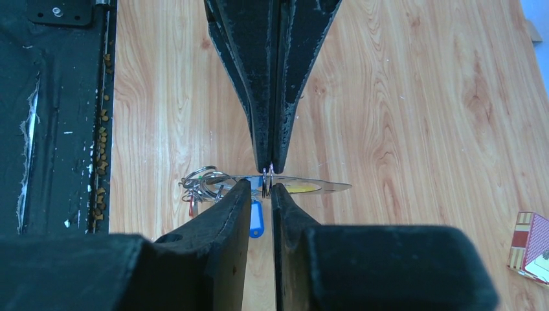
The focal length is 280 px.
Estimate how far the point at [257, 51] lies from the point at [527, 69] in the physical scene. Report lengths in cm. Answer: 62.4
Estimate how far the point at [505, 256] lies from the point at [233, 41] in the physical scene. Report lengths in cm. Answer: 51.1
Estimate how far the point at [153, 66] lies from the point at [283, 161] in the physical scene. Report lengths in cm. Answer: 30.9
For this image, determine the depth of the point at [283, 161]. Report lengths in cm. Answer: 12.6
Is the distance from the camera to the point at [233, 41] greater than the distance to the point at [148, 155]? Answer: No
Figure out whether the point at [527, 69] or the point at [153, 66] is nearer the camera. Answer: point at [153, 66]
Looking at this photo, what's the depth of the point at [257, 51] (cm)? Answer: 9.2
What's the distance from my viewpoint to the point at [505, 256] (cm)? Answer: 40.4
